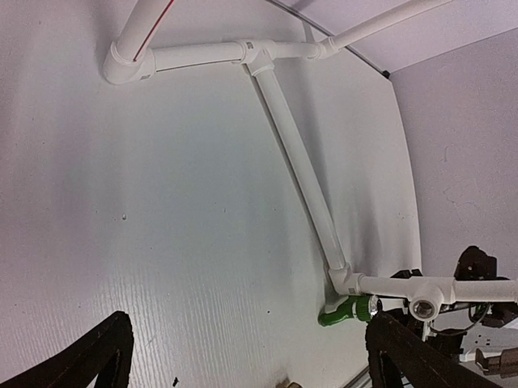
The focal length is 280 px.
the pipe @ <261, 68> sideways correction: right 1 centimeter
forward distance from the jaw tips along the tool axis to the pipe @ <261, 68>: 31 centimeters
vertical error from the tool axis to the pipe @ <261, 68>, wrist view: up 8 centimeters
